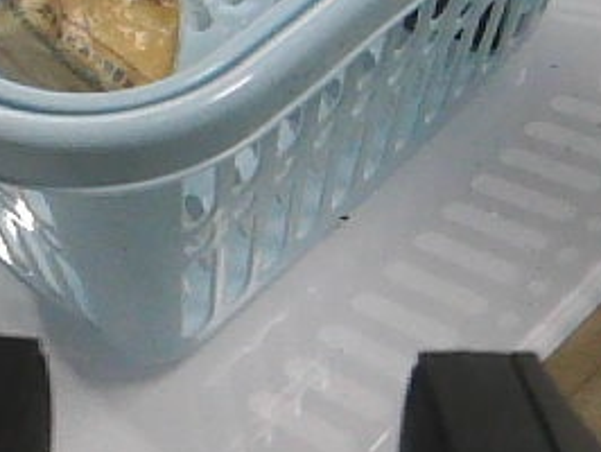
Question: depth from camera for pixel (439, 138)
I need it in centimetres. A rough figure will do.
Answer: 48

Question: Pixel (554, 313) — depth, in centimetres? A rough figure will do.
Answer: 43

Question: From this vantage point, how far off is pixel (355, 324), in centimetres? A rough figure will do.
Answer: 43

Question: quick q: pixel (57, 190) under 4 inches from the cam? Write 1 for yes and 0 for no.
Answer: 0

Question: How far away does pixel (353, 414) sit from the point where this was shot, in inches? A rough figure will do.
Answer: 16

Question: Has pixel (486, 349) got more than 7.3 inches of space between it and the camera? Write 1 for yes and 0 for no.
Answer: 1

